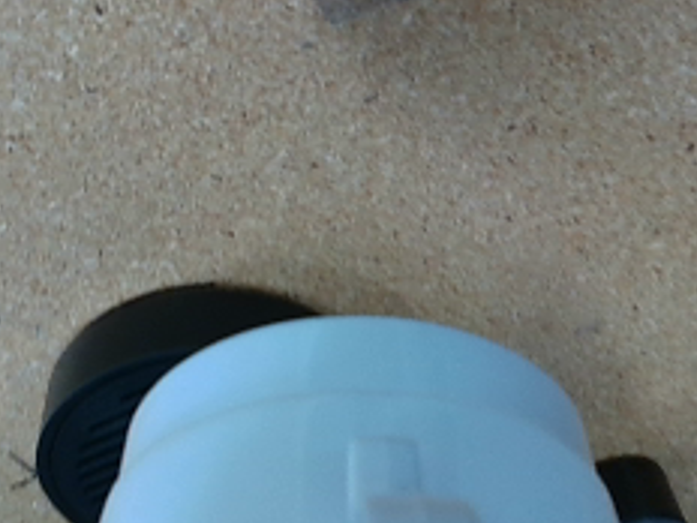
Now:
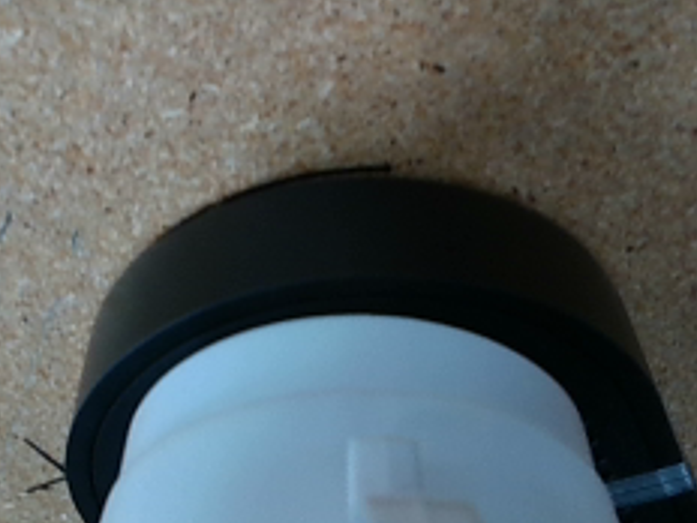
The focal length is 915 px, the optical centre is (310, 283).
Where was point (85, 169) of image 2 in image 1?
[42, 292]
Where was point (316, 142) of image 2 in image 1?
[171, 272]
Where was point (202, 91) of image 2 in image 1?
[105, 250]
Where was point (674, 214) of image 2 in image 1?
[379, 302]
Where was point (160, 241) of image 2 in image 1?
[87, 329]
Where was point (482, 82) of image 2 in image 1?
[256, 240]
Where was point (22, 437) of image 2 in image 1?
[7, 451]
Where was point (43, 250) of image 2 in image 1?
[19, 337]
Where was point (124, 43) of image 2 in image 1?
[61, 229]
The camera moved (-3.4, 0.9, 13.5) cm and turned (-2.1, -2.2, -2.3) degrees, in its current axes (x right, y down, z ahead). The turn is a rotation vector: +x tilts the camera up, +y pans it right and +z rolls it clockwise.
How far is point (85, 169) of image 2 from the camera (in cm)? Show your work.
In image 1: (42, 292)
Lens distortion: small
With the camera's turn undone = (42, 292) rotated by (2.1, 2.2, 2.3) degrees = (80, 249)
Disparity in y = 249 - 169 = 80 px
Pixels from centre = 249 - 283 = -34 px
Depth = (focal length · move down - pixels from centre · move ahead) / disparity = (915 · 0.9 - (-34) · 13.5) / 80 = (823.5 - (-459)) / 80 = 1282.5 / 80 = 16.0 cm
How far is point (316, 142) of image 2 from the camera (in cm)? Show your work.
In image 1: (171, 272)
Lens distortion: small
With the camera's turn undone = (171, 272) rotated by (2.1, 2.2, 2.3) degrees = (208, 234)
Disparity in x = 208 - 316 = -108 px
Pixels from centre = 208 - 310 = -102 px
Depth = (focal length · move right - pixels from centre · move ahead) / disparity = (915 · (-3.4) - (-102) · 13.5) / (-108) = (-3111 - (-1377)) / (-108) = -1734 / (-108) = 16.1 cm
